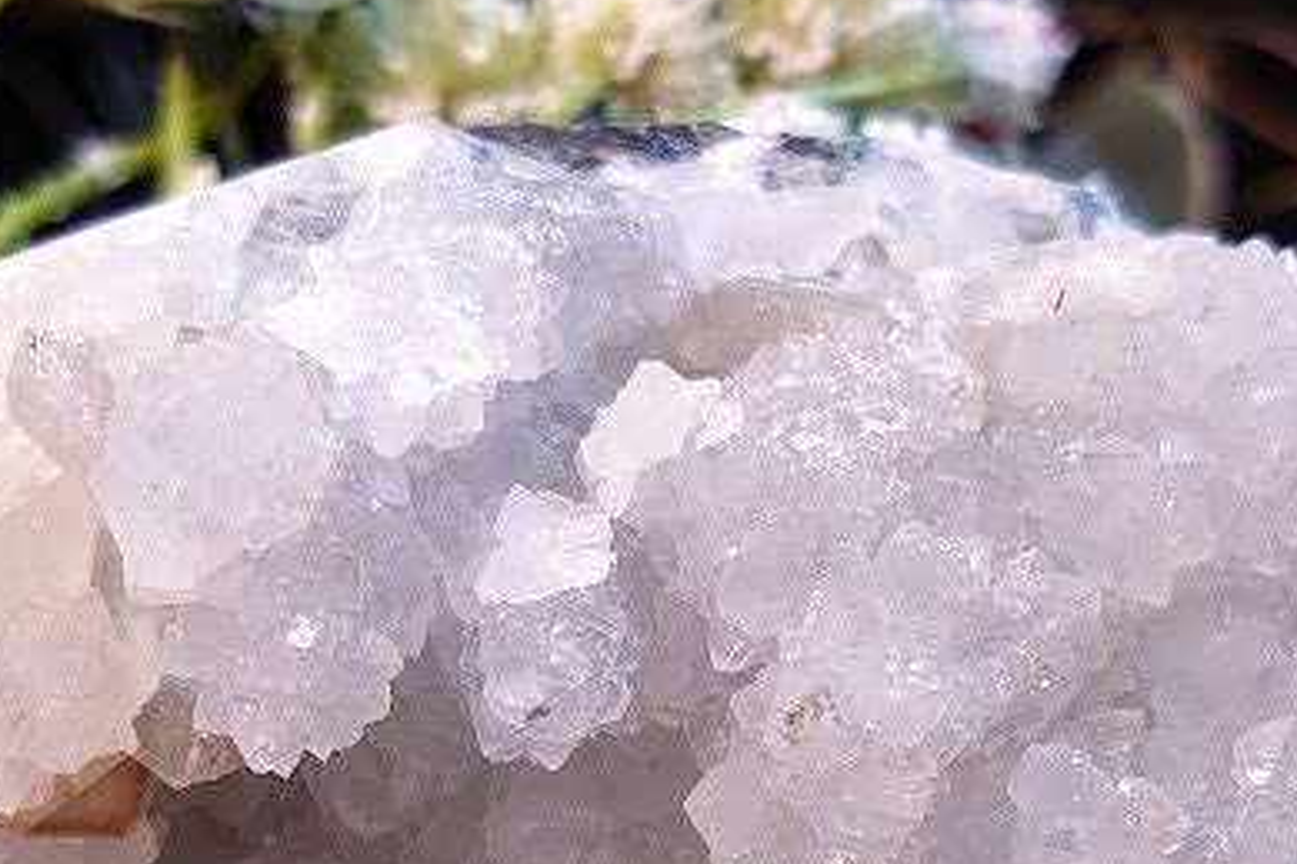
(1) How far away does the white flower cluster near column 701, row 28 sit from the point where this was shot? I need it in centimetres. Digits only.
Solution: 21.9
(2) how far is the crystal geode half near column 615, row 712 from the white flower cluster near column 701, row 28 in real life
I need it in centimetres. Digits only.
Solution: 7.6
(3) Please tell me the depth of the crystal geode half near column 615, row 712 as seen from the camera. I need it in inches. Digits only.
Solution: 6.1
